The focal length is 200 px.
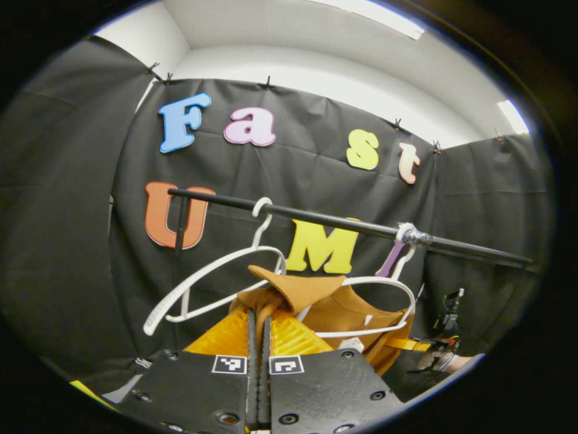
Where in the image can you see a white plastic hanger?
(383,301)

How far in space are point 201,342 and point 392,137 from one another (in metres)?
1.121

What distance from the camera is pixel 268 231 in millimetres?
711

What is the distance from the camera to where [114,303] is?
52.2cm

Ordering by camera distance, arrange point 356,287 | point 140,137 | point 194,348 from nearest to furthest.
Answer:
point 194,348, point 140,137, point 356,287

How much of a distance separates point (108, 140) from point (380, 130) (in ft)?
4.115

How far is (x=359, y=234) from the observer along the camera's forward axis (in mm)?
787

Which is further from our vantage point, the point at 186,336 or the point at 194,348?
the point at 186,336

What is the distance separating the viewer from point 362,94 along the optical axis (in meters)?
0.896

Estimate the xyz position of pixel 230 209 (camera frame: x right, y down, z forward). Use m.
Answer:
(-0.216, -0.032, 0.688)

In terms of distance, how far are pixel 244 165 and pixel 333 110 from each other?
20.72 inches

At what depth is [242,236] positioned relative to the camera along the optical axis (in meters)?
0.698

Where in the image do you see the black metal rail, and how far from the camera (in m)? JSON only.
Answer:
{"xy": [335, 223], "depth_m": 0.249}

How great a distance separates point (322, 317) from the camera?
0.173m

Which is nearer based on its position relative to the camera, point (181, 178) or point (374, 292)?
point (181, 178)

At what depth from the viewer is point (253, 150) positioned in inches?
28.06

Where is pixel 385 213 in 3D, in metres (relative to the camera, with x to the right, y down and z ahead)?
(0.455, -0.019, 0.831)

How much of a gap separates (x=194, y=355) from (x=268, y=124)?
2.740 feet

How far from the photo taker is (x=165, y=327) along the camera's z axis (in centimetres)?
64.3
